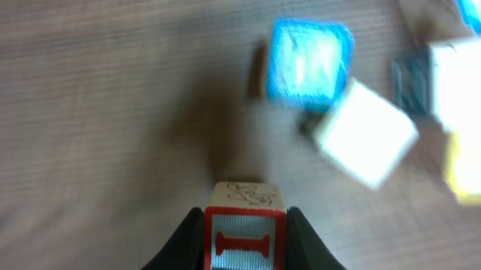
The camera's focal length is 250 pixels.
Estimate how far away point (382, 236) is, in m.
0.139
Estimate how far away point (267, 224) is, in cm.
8.2
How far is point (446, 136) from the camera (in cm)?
10.0
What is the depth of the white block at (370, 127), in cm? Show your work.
Physical span ≈ 3.2 cm
Edges: (341, 168), (389, 102)
Span in the image = √((389 - 341)² + (168 - 102)²) = 82 px
Distance = focal length · physical span / span in the image = 250 · 3.2 / 82 = 9.8 cm
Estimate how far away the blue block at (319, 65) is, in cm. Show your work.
Physical span ≈ 3.1 cm
Edges: (268, 58), (348, 70)
Span in the image = √((348 - 268)² + (70 - 58)²) = 81 px
Distance = focal length · physical span / span in the image = 250 · 3.1 / 81 = 9.6 cm
